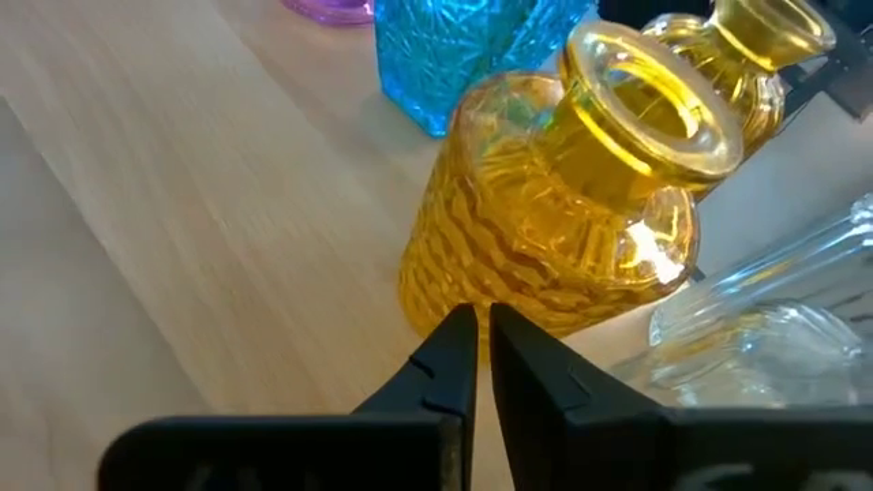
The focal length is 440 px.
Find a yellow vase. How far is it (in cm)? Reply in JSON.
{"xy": [555, 229], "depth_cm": 10.0}
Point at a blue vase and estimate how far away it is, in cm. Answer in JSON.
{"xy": [450, 41], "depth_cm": 16.5}
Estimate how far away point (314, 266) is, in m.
0.156
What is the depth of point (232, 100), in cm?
18.1
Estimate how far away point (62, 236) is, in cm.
15.2
